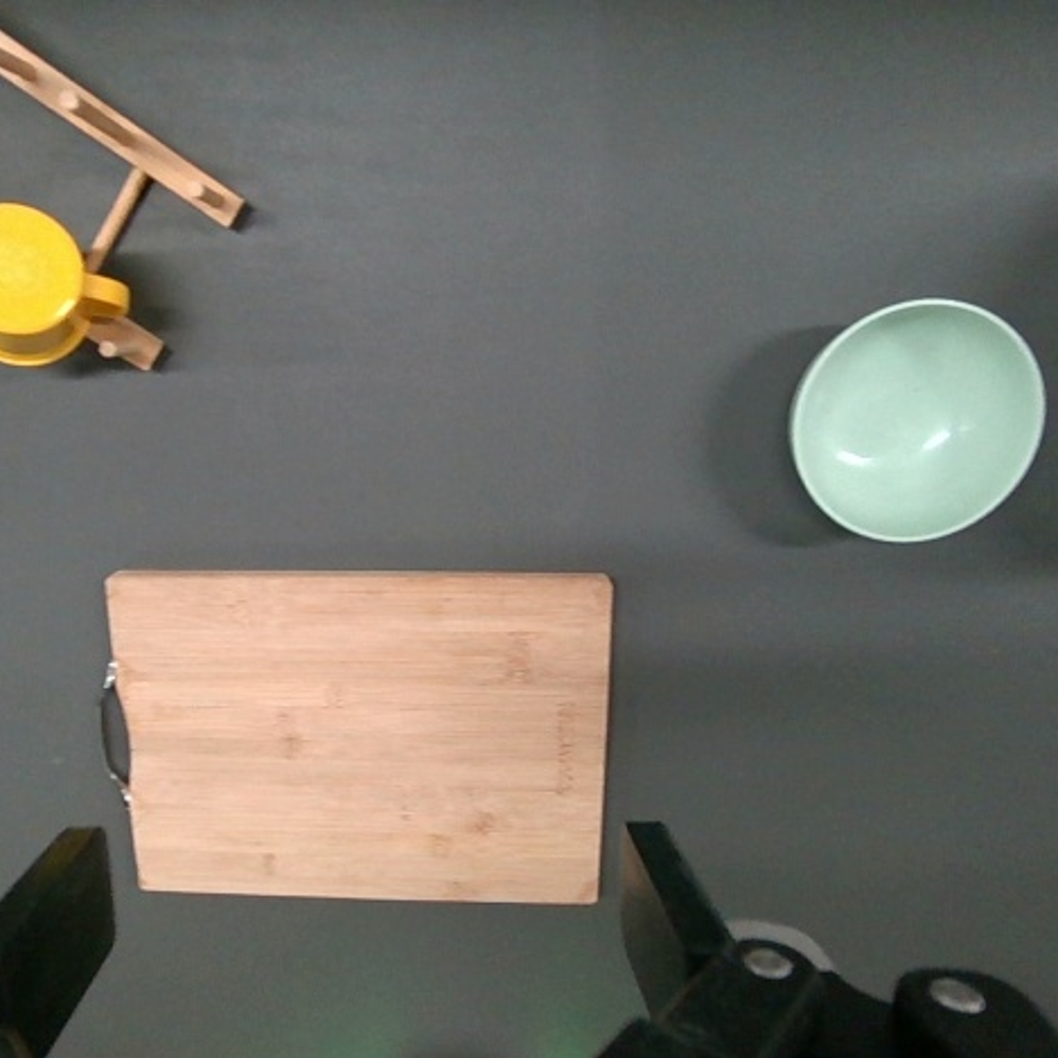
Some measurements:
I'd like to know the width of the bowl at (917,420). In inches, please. 5.4
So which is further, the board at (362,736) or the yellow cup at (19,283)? board
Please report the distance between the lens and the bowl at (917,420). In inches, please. 20.6
